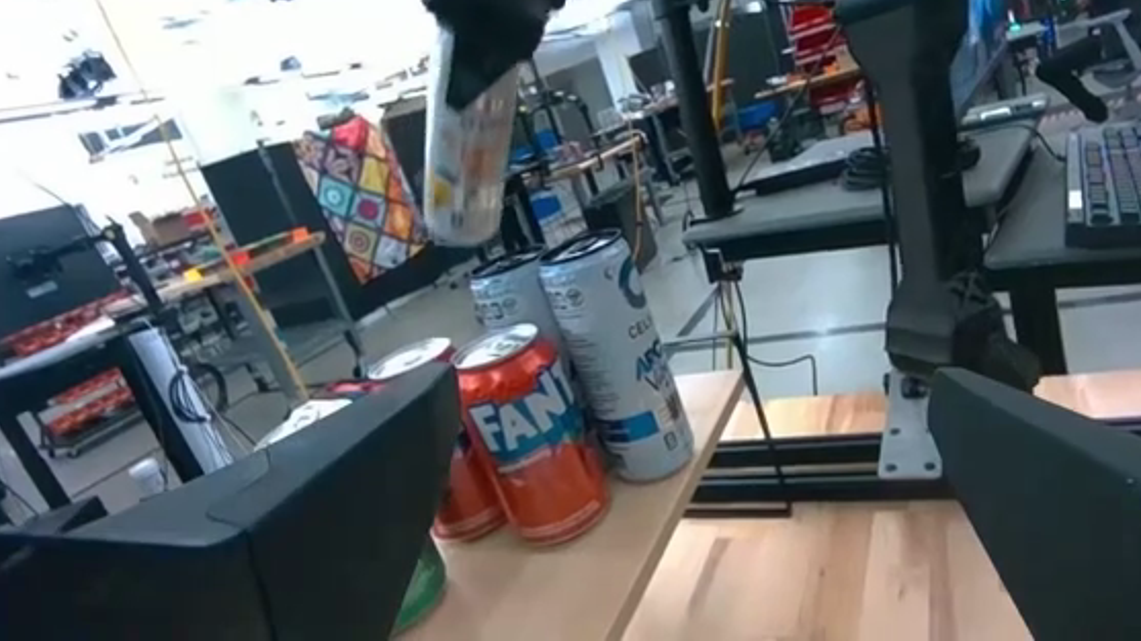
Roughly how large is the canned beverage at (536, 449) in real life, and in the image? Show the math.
True span: about 12.8 cm
Edges: (490, 335), (572, 538)
Apparent span = sqrt((572 - 490)^2 + (538 - 335)^2) = 219 px
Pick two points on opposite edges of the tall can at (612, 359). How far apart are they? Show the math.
True span: about 5.4 cm
Edges: (578, 373), (660, 341)
Apparent span = sqrt((660 - 578)^2 + (373 - 341)^2) = 88 px
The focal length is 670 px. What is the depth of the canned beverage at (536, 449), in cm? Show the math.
Distance = focal length * true span / apparent span = 670 * 12.8 / 219 = 39.2 cm
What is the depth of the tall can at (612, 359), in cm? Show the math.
Distance = focal length * true span / apparent span = 670 * 5.4 / 88 = 41.1 cm
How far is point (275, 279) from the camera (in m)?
4.28
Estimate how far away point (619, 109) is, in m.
5.30
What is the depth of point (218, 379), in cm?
305.0
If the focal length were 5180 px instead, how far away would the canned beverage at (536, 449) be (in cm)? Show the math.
Distance = focal length * true span / apparent span = 5180 * 12.8 / 219 = 302.8 cm
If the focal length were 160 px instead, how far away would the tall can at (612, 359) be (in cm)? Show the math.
Distance = focal length * true span / apparent span = 160 * 5.4 / 88 = 9.8 cm
